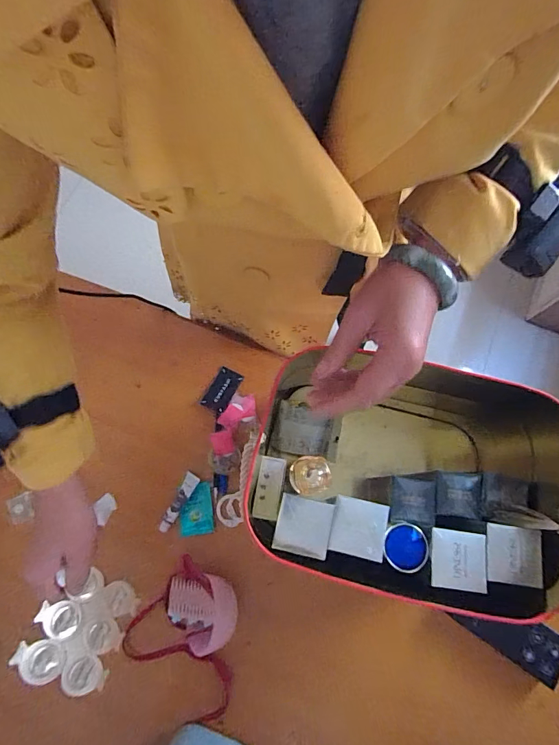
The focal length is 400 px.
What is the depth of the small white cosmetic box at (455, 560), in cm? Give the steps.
Edge pixels: (458, 531), (458, 590)
Real size: about 5.7 cm
Apparent size = 590 - 531 = 59 px
Distance from the camera = focal length * real size / apparent size = 400 * 5.7 / 59 = 38.6 cm
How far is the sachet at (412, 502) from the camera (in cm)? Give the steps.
Edge pixels: (417, 475), (417, 526)
Real size: about 5.5 cm
Apparent size = 526 - 475 = 51 px
Distance from the camera = focal length * real size / apparent size = 400 * 5.5 / 51 = 43.1 cm
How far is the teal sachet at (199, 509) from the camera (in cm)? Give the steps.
Edge pixels: (199, 482), (204, 535)
Real size: about 7.5 cm
Apparent size = sqrt((204 - 199)^2 + (535 - 482)^2) = 53 px
Distance from the camera = focal length * real size / apparent size = 400 * 7.5 / 53 = 56.6 cm
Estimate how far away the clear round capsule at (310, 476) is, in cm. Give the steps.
Edge pixels: (288, 476), (331, 476)
Real size: about 4.6 cm
Apparent size = 331 - 288 = 43 px
Distance from the camera = focal length * real size / apparent size = 400 * 4.6 / 43 = 42.8 cm
